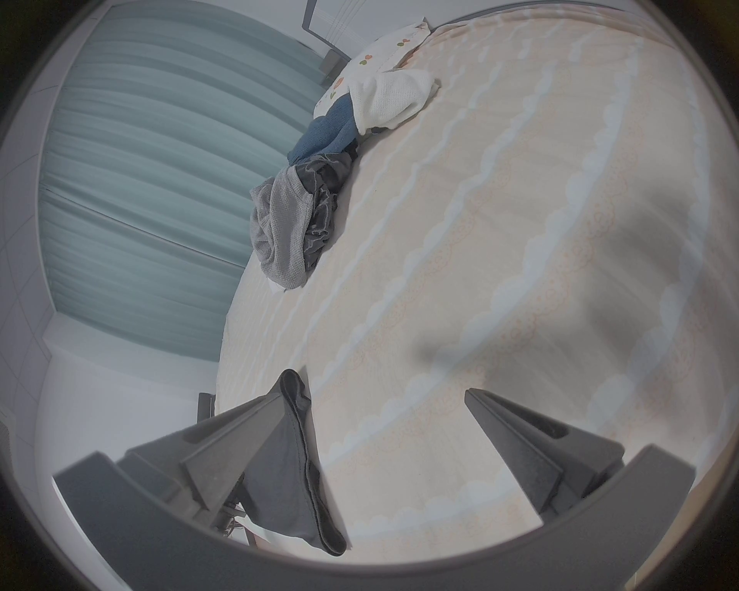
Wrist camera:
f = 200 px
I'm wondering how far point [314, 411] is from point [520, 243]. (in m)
0.249 m
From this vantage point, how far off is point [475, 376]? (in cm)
The depth is 10.3 cm.
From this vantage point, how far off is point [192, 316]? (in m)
It's about 1.670 m away.
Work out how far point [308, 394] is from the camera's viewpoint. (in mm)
About 222 mm from the camera.
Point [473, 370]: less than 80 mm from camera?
Nope
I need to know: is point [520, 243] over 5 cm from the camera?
Yep
